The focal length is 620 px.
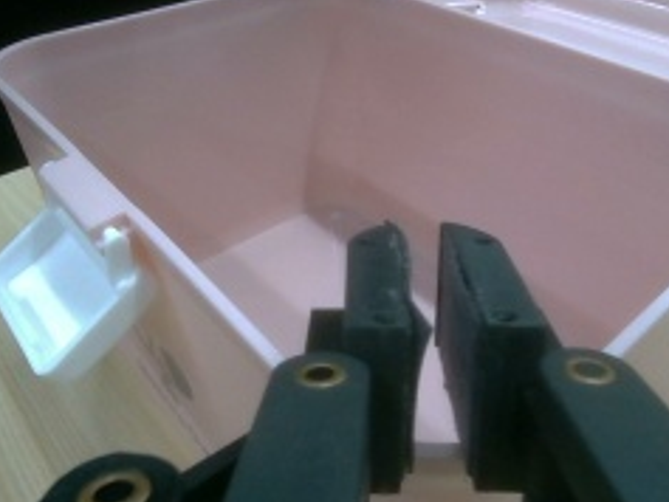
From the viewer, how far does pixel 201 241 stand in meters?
0.308

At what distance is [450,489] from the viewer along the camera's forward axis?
0.292 feet

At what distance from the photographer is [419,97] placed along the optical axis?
0.911 ft

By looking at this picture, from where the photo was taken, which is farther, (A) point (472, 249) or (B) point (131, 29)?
(B) point (131, 29)

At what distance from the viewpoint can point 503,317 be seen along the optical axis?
77 mm

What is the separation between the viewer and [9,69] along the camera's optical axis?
213 mm

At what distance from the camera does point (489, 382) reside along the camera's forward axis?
0.075 metres

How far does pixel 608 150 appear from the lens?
0.219 metres

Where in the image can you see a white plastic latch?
(55, 289)

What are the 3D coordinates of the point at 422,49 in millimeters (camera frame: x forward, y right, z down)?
(265, 39, -89)

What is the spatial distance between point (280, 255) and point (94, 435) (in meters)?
0.121

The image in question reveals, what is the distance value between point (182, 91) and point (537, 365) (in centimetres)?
22.5

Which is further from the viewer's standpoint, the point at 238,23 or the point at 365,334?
the point at 238,23

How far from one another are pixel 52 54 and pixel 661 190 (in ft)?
0.728

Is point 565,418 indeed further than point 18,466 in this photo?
No

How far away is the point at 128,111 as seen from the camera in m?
0.251

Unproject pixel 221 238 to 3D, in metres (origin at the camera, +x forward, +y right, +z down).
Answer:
(0.316, -0.057, -0.007)

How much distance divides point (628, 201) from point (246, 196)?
0.589 feet
